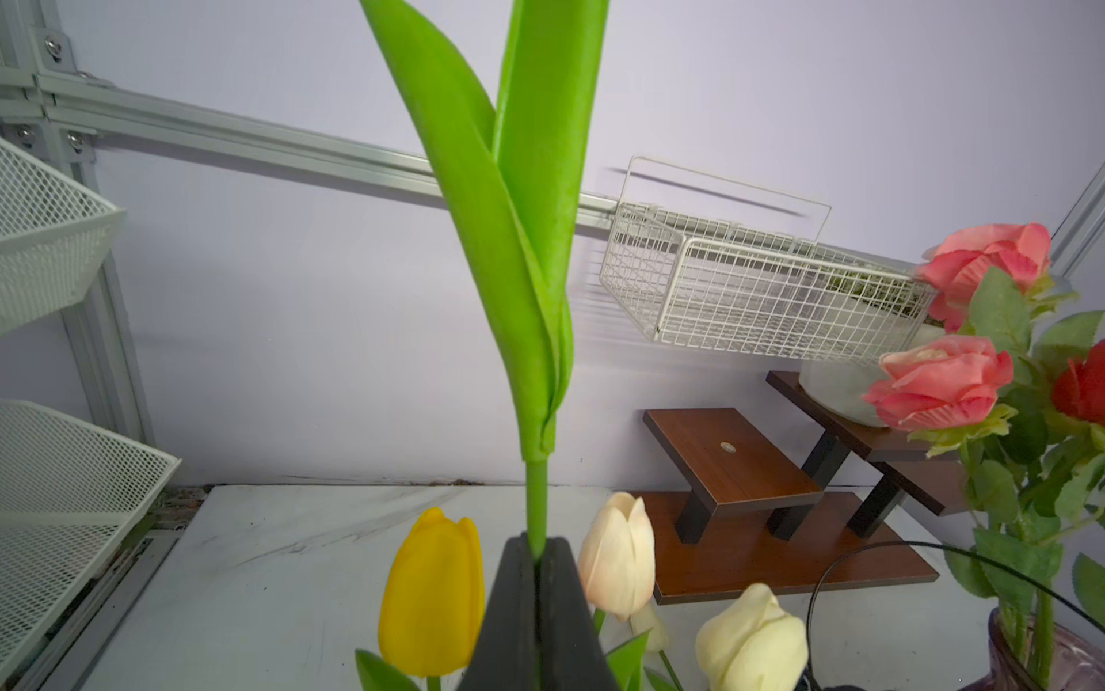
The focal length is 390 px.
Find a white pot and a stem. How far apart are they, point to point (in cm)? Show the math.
White pot: pixel (834, 382), depth ≈ 44.4 cm
Stem: pixel (535, 469), depth ≈ 8.1 cm
Difference across the image ≈ 33.7 cm
Depth difference = 44.4 - 8.1 = 36.3 cm
Total distance = sqrt(difference across the image^2 + depth difference^2) = sqrt(33.7^2 + 36.3^2) = 49.5 cm
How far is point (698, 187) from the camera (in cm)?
44.0
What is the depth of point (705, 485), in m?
0.411
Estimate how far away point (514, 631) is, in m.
0.061
